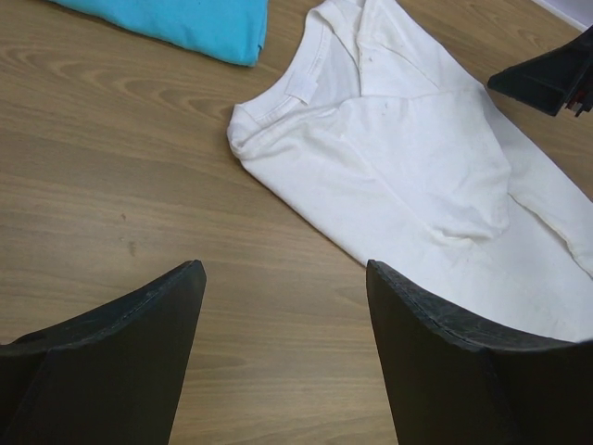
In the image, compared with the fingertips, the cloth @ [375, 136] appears higher.
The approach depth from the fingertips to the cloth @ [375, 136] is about 22 centimetres.
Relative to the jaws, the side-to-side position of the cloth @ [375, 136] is 8 centimetres right.
